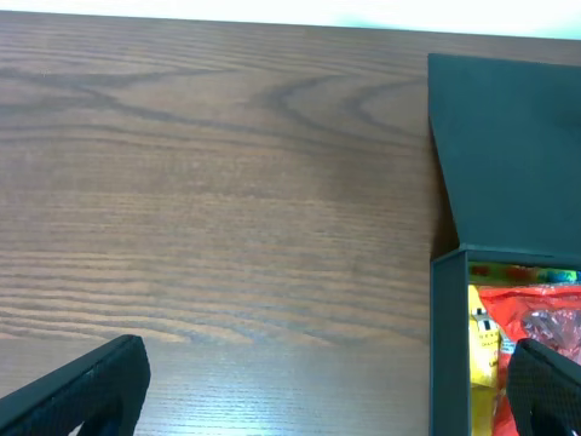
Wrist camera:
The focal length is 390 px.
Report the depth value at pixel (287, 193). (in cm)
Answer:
40.7 centimetres.
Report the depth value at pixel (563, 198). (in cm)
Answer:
33.8 centimetres.
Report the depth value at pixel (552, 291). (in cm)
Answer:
29.7 centimetres.
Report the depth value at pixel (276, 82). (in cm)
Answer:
43.8 centimetres.
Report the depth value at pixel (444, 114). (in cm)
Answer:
41.8 centimetres.
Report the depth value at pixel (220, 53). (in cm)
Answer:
45.0 centimetres.
